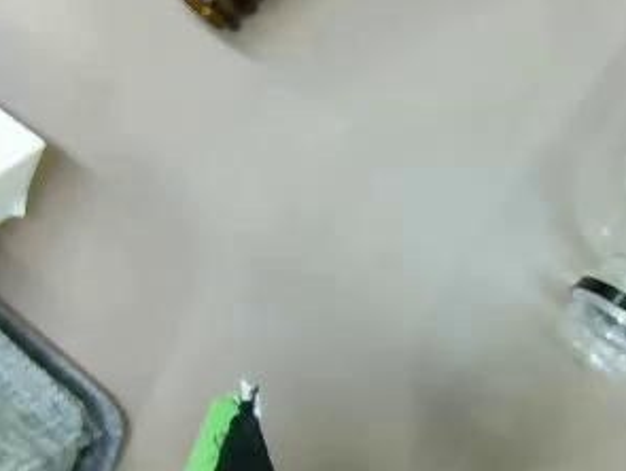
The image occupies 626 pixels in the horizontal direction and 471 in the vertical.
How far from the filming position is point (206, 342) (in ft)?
0.831

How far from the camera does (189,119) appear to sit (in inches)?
10.21

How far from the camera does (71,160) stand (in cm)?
26.0

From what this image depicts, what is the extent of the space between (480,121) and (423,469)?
0.118 meters

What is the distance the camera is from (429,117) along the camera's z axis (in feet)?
0.840

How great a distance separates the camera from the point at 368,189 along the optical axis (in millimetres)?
255

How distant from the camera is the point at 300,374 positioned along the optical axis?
25.1 cm

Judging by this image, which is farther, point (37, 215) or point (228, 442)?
point (37, 215)

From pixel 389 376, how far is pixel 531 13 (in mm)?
135

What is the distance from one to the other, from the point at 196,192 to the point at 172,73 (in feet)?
0.138

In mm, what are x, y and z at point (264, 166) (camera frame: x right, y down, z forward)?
(-16, -23, 257)

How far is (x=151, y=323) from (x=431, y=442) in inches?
3.95

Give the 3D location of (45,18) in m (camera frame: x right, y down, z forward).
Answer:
(-0.099, -0.077, 0.264)

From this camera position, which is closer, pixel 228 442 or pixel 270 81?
pixel 228 442

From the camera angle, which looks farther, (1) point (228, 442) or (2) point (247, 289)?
(2) point (247, 289)

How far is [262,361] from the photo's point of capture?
0.252 meters

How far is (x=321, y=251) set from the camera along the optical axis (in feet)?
0.834

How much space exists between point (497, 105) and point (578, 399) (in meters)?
0.104

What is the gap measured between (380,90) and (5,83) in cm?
13.5

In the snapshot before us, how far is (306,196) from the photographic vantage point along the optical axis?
0.256 m

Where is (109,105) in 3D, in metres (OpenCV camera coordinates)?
(-0.071, -0.044, 0.261)
